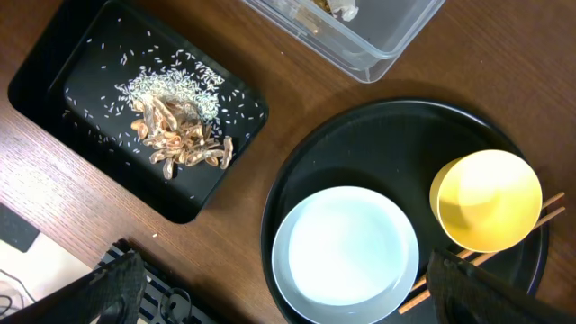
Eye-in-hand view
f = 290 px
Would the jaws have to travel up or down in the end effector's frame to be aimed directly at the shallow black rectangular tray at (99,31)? Shift up.
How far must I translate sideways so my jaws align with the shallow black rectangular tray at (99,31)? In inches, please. Close to 9.7 in to the left.
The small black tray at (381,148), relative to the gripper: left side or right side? Right.
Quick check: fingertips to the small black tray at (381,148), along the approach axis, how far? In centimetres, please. I'd say 28.0 cm.
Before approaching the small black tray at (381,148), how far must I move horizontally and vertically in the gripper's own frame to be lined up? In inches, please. It's 4.7 in to the right and 3.1 in down in the gripper's frame.
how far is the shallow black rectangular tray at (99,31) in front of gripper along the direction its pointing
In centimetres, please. Close to 33.9 cm.
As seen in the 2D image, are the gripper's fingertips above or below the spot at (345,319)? In the 2D image, the gripper's fingertips are above the spot at (345,319).
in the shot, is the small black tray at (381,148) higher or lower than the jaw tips The small black tray at (381,148) is higher in the shot.
